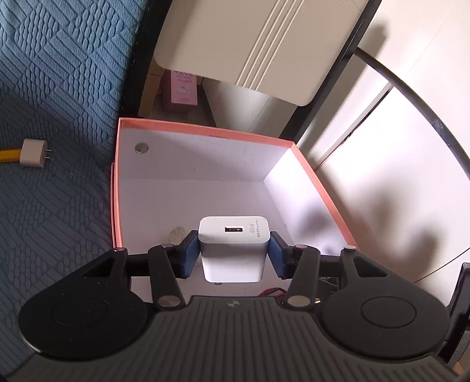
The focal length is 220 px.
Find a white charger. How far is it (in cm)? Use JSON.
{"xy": [233, 248], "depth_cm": 12.8}
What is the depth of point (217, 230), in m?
0.13
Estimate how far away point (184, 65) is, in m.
0.24
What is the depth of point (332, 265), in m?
0.09
